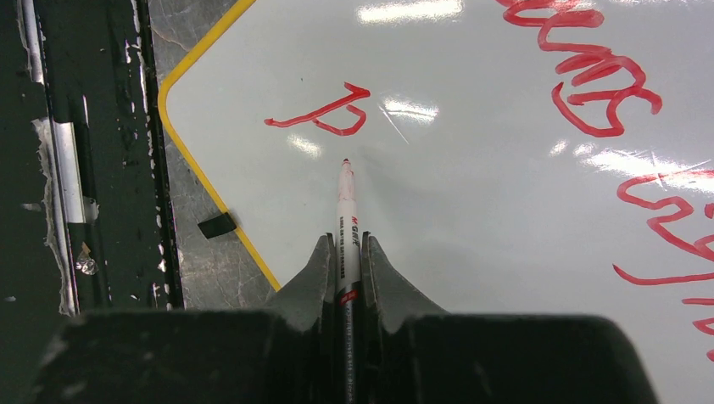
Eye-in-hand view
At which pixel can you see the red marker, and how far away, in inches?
x=346, y=210, 6 inches
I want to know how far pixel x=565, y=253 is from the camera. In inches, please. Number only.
7
